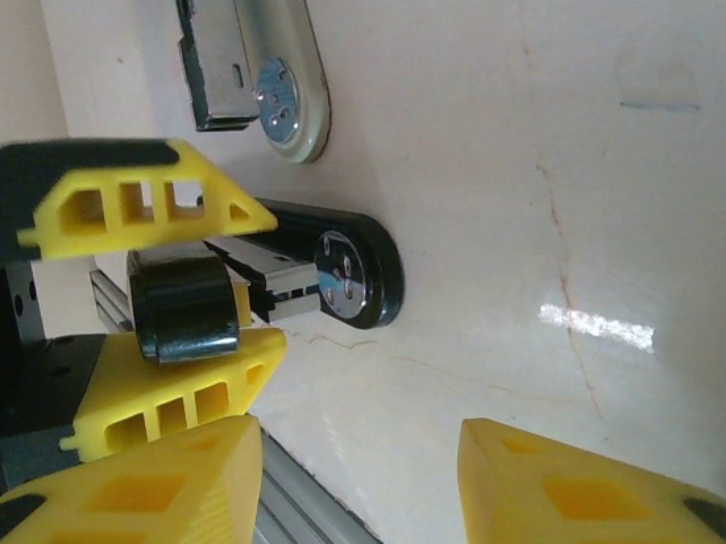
Camera distance of the slim black stapler near [380, 264]? (in cm)
Answer:
15.1
Camera distance of the surface at [11, 440]? (in cm)
Answer:
12.2
Camera distance of the surface at [584, 310]? (in cm)
Answer:
10.8
